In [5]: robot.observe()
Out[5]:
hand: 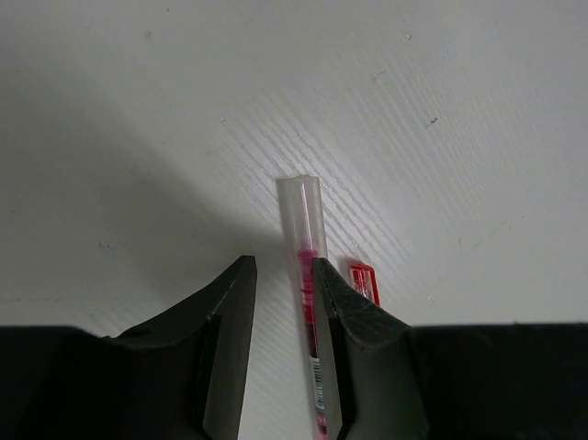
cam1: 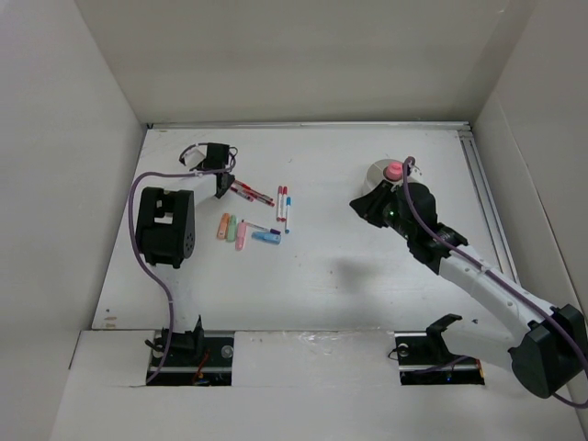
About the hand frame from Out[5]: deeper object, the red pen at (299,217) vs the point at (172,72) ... The red pen at (299,217).
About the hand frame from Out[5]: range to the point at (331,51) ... 14.5 cm.
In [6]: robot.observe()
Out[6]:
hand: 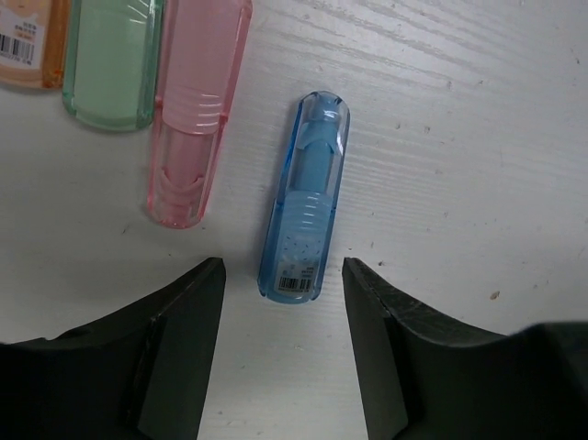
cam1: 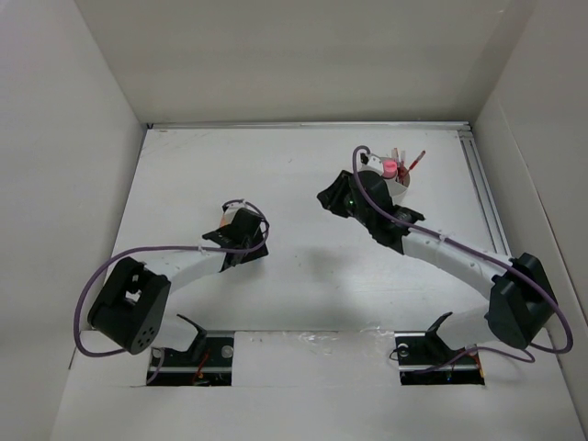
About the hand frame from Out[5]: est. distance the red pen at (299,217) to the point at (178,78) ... 7.1 cm.
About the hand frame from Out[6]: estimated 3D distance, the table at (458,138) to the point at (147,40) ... 12.7 cm.
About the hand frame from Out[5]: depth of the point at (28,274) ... 12.6 cm.
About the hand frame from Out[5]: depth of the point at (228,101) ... 13.6 cm.
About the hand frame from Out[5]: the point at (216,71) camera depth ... 13.2 cm.
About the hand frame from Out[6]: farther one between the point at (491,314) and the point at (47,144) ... The point at (491,314).
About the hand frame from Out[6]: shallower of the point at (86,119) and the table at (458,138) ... The point at (86,119).
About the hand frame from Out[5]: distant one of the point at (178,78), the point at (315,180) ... The point at (315,180).
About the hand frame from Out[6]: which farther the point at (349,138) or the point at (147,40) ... The point at (349,138).
